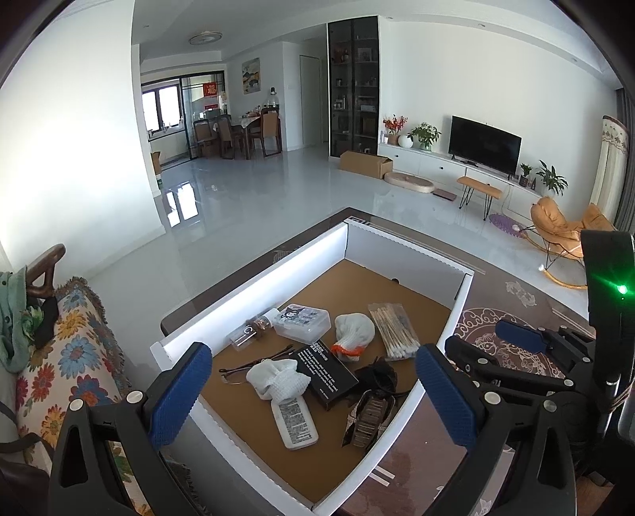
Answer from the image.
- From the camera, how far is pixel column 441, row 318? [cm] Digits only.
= 45.4
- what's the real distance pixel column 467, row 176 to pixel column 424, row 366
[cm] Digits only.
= 310.2
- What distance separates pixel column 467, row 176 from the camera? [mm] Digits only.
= 2304
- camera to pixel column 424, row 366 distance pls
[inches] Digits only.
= 3.8
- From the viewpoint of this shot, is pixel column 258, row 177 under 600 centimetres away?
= Yes.
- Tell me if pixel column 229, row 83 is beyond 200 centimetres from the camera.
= Yes.
